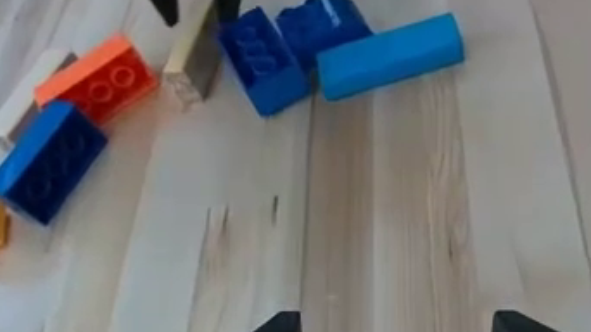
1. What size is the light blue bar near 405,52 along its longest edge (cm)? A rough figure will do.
It's 7 centimetres long.
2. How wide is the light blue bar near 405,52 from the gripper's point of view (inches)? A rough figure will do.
Around 1 inch across.
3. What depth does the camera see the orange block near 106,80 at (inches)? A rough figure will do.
13 inches from the camera.
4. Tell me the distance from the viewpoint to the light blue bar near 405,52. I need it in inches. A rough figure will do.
About 11 inches.
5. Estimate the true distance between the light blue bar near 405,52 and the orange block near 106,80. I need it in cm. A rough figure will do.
Roughly 18 centimetres in a straight line.
